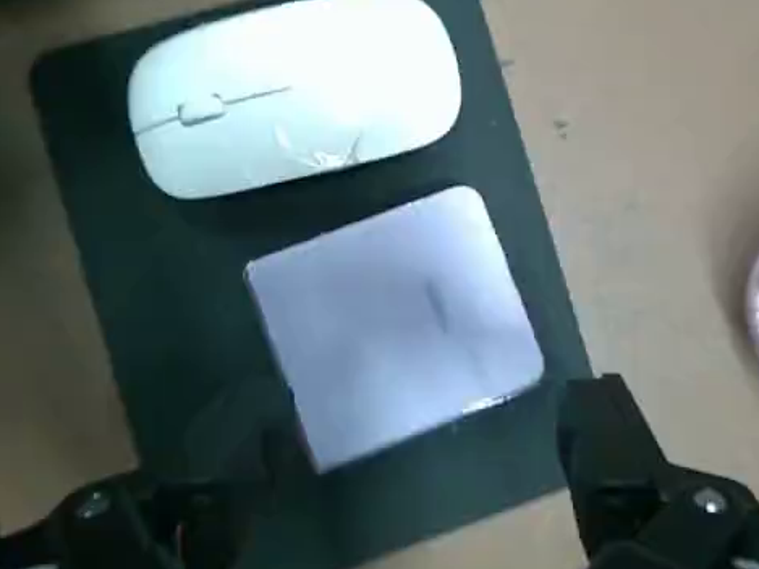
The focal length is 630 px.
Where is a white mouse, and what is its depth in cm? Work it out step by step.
Position in the image: (306, 88)
Opposite edges: (131, 127), (454, 54)
Apparent size = √((454 − 131)² + (127 − 54)²) = 331 px
Real size ≈ 11.1 cm
Depth = focal length × real size ÷ apparent size = 630 × 11.1 ÷ 331 = 21.1 cm
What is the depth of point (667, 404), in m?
0.24
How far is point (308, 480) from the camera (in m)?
0.22
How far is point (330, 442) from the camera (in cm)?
21.5
